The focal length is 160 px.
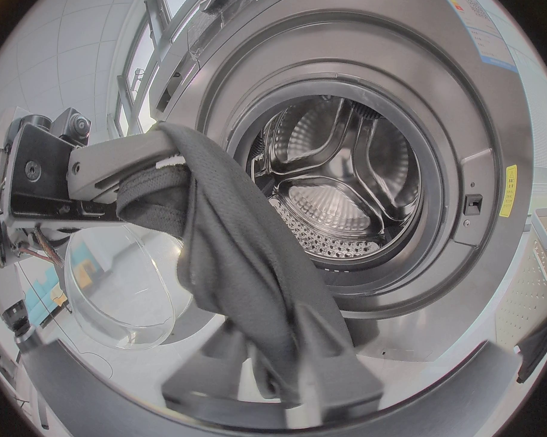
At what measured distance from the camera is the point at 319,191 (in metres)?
0.501

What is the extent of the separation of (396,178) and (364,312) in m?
0.357

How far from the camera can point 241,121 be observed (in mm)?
184

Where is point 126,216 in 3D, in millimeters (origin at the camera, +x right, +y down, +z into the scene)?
(-76, -1, 62)

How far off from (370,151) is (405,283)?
1.101 ft

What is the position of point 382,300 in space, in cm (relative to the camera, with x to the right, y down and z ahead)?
(17.9, 13.5, 20.7)

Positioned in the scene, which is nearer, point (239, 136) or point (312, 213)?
point (239, 136)

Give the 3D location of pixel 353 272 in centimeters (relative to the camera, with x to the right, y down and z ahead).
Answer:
(15.3, 10.4, 27.2)

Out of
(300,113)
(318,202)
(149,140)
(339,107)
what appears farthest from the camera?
(318,202)

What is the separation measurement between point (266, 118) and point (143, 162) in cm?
17.1

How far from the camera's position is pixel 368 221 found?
45.9 cm

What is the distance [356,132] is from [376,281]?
1.165 ft

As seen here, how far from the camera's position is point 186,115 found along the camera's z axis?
0.222 meters

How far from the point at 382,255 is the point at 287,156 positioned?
0.407 m

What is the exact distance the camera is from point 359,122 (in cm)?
33.3

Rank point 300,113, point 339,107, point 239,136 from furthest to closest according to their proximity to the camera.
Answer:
point 300,113 → point 339,107 → point 239,136

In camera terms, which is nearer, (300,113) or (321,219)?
(300,113)

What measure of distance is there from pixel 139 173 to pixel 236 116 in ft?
0.581

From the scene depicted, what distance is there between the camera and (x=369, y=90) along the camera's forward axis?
0.332 feet

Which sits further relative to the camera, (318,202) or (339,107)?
(318,202)

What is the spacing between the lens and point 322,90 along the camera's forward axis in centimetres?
12.1

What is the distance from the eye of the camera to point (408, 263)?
0.160 m

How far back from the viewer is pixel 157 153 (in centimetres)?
6.2
